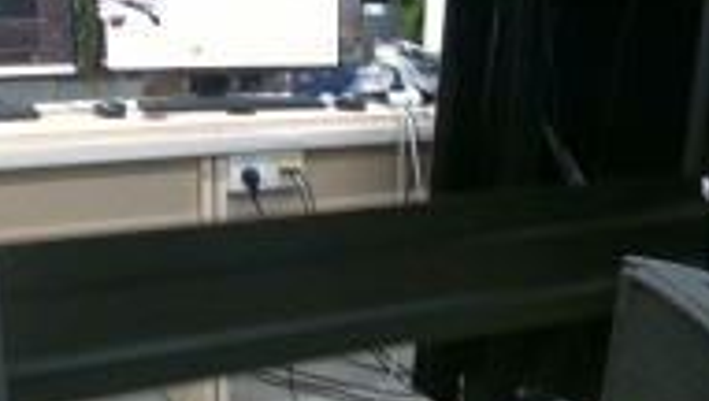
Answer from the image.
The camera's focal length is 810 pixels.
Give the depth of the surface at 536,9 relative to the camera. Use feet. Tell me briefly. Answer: Close to 4.2 ft.
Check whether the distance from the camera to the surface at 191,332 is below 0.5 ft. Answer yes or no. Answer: no
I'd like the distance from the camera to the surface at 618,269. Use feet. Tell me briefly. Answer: 1.1 ft or so.
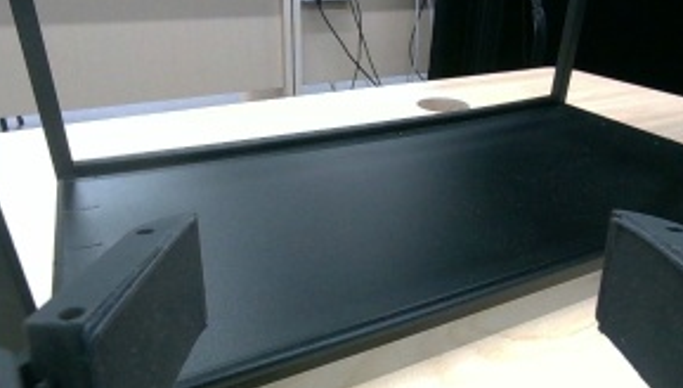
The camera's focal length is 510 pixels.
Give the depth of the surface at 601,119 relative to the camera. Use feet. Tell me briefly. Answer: Close to 1.2 ft.
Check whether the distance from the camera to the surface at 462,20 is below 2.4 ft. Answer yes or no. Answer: no
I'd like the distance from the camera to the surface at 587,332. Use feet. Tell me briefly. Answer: 0.6 ft or so.
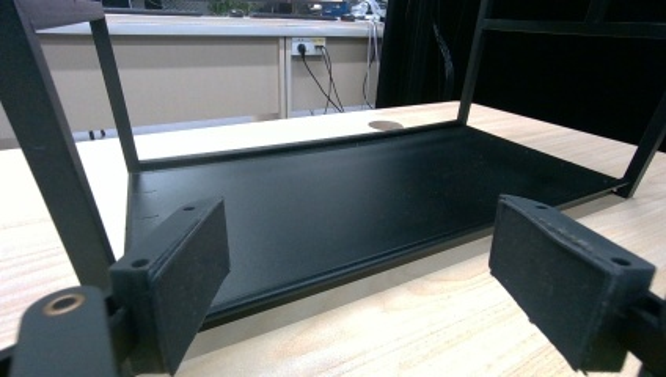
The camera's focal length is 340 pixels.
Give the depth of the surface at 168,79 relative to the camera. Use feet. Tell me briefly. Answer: Close to 3.9 ft.
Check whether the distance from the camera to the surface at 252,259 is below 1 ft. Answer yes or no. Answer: yes
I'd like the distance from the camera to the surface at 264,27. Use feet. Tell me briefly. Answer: 4.1 ft or so.
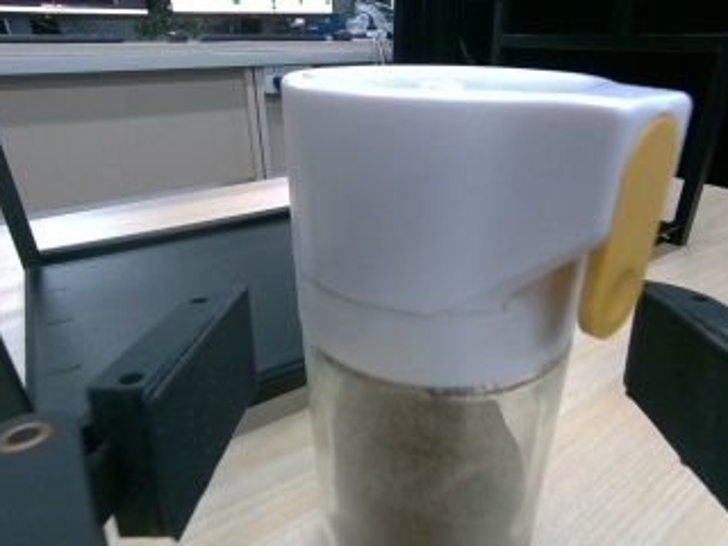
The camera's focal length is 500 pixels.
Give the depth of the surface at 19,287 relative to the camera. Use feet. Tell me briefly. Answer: Close to 0.9 ft.
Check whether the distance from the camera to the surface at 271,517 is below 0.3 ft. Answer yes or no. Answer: no
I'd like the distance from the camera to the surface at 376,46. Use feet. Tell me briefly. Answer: 5.0 ft or so.
